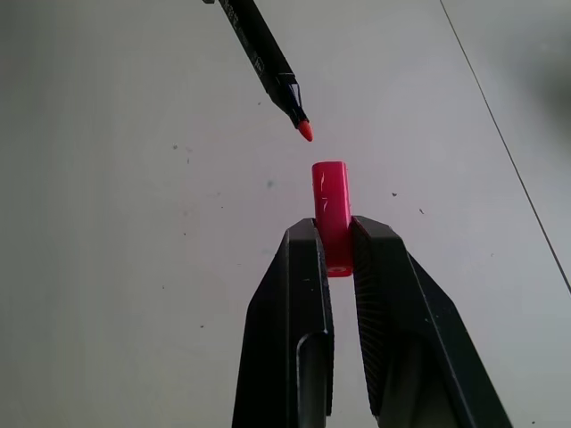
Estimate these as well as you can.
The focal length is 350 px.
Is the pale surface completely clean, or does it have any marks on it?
It has small dark specks scattered over it and a thin dark line running across one side.
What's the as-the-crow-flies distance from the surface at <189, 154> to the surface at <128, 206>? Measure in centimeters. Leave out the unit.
4.2
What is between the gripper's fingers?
A small red-pink cap is between the gripper's fingers.
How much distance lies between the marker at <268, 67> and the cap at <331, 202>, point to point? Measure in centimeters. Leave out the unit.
5.2
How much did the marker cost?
The photo can't show what the marker cost.
